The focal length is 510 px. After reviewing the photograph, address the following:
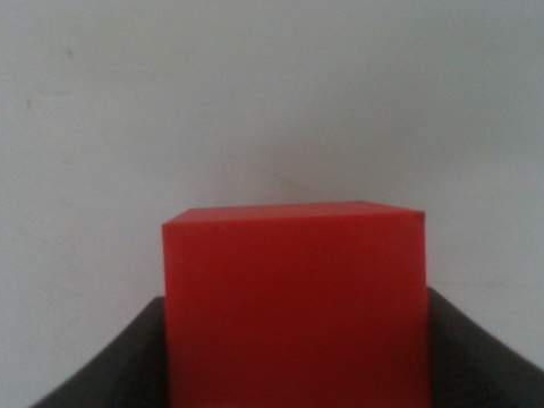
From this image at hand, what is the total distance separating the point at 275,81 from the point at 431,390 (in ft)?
0.35

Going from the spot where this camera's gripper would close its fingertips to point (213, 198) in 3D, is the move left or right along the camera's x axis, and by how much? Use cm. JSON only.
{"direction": "left", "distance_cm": 2.6}

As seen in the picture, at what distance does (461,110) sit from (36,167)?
0.14m

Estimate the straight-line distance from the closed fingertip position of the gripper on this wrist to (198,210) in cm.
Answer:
5.4

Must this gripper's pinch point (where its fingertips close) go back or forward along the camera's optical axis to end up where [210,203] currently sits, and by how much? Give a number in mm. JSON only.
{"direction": "forward", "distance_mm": 46}

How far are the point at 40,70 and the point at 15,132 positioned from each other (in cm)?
2.1

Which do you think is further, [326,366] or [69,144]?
[69,144]

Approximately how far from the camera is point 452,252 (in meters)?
0.17

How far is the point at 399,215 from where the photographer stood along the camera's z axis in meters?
0.10

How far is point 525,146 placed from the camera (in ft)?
0.56

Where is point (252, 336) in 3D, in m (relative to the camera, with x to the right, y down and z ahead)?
(-0.004, 0.026, 0.101)

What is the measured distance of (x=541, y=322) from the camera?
0.552ft

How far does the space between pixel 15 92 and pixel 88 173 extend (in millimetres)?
34

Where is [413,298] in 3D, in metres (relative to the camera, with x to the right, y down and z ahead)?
(0.029, 0.019, 0.103)

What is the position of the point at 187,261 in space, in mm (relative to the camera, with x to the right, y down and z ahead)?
(-17, 11, 101)

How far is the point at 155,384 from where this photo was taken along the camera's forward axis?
9.6 cm

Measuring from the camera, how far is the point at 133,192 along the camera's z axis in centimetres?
16.4

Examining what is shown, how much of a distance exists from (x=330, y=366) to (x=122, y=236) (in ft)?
0.29

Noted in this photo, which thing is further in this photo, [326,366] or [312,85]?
[312,85]

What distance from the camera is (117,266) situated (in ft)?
0.54

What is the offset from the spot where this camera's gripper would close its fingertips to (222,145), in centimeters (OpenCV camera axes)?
(-2.3, -4.8, 4.8)

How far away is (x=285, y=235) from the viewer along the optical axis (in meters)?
0.10

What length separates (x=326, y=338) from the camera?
0.10 metres

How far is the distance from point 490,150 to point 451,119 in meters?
0.02
